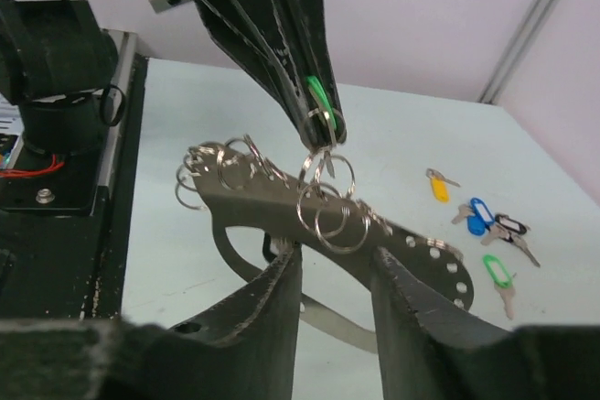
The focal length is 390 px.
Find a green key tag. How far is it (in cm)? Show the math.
Pixel: (502, 278)
Edges: (485, 255), (509, 286)
Apparent size = sqrt((509 - 485)^2 + (286 - 255)^2) = 39 px
Real size: about 4.5 cm
Distance = focal length * real size / apparent size = 390 * 4.5 / 39 = 45.0 cm
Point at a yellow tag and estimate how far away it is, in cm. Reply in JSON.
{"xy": [437, 184], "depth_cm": 56.0}
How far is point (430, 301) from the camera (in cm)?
9.1
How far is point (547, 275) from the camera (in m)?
0.491
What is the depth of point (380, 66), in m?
0.785
